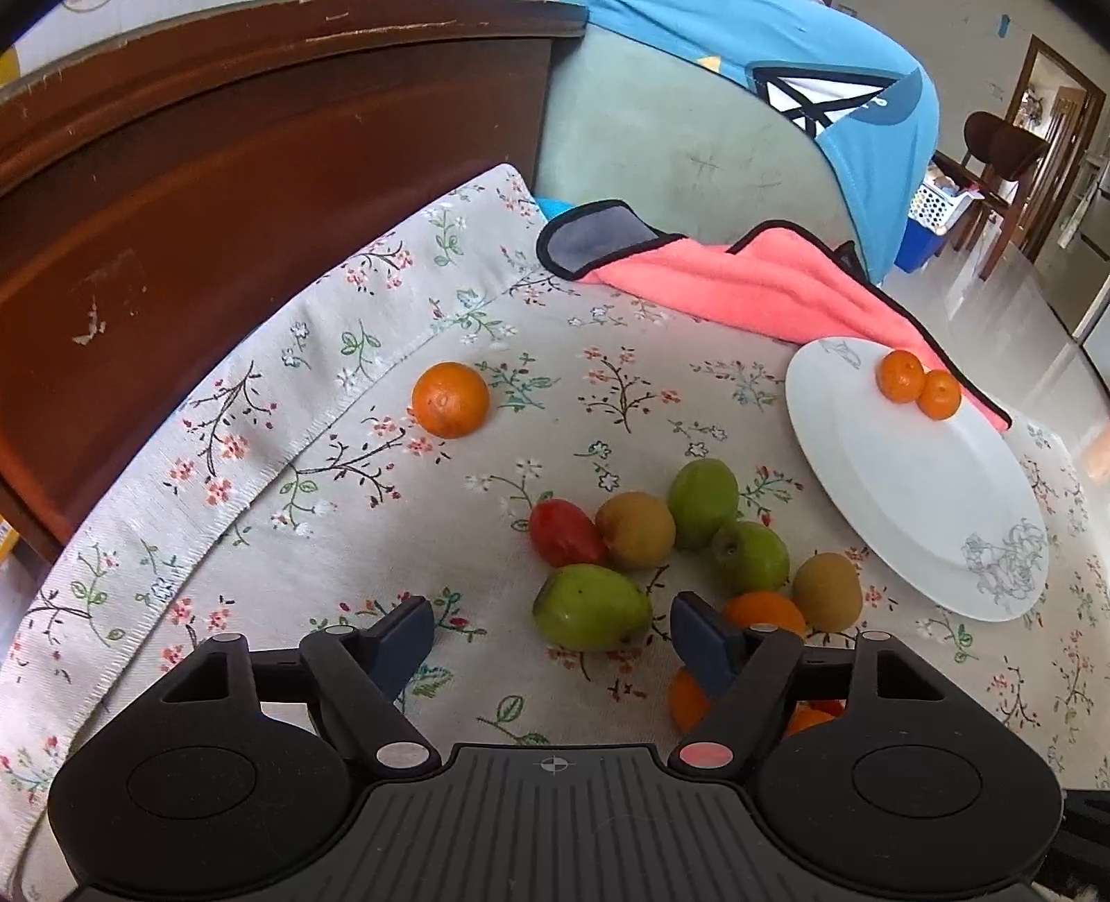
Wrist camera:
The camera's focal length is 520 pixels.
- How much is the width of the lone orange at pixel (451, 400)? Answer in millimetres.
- about 32 millimetres
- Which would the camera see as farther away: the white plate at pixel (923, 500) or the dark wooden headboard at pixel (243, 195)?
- the white plate
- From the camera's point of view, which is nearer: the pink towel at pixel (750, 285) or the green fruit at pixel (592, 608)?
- the green fruit
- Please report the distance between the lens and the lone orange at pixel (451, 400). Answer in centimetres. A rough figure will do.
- about 20 centimetres
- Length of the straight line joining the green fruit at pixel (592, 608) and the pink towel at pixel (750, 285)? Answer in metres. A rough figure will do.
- about 0.25 metres
